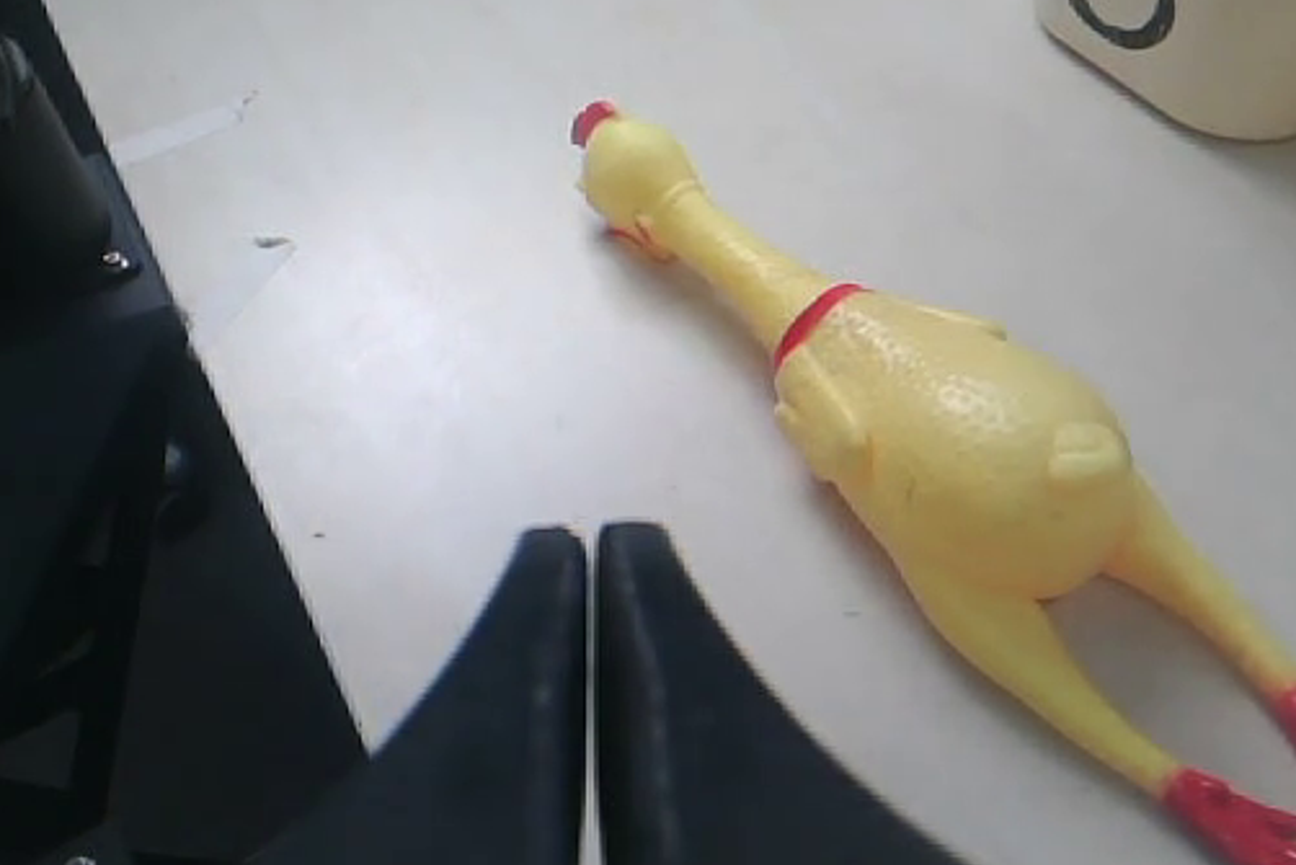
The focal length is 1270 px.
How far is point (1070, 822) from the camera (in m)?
0.385
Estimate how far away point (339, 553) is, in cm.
46.7
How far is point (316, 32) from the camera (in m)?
0.687
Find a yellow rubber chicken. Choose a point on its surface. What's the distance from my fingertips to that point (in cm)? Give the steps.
Where the fingertips would meet: pixel (583, 616), depth: about 12.0 cm
Yellow rubber chicken: pixel (987, 466), depth: about 39.3 cm
Ahead = object depth - fingertip depth = 39.3 - 12.0 = 27.3 cm
Right of the fingertips: about 12.3 cm
Down from the fingertips: about 2.6 cm
Distance = sqrt(ahead^2 + right^2 + down^2) = sqrt(27.3^2 + 12.3^2 + 2.6^2) = 30.1 cm
